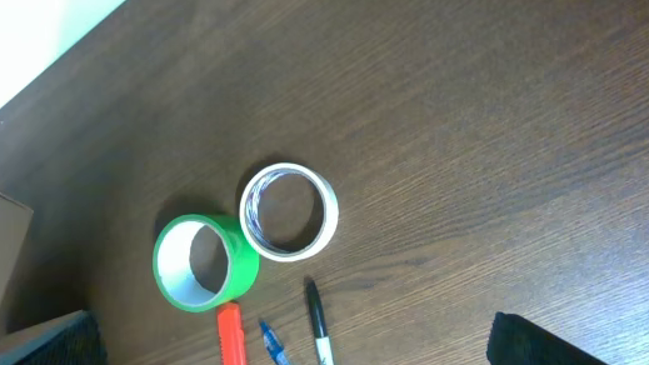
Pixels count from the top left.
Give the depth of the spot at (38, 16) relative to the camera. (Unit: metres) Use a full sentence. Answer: Along the camera's viewing axis, the spot at (38, 16) is 0.43 metres out.
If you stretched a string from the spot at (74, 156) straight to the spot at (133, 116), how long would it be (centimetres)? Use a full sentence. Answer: In the real scene, the spot at (74, 156) and the spot at (133, 116) are separated by 10 centimetres, point to point.
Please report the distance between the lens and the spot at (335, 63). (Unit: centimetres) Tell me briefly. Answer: The spot at (335, 63) is at a depth of 39 centimetres.
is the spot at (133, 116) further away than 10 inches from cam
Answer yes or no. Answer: yes
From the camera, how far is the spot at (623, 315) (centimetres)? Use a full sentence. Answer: Measured from the camera, the spot at (623, 315) is 31 centimetres away.
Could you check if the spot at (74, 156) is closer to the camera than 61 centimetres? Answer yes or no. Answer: yes
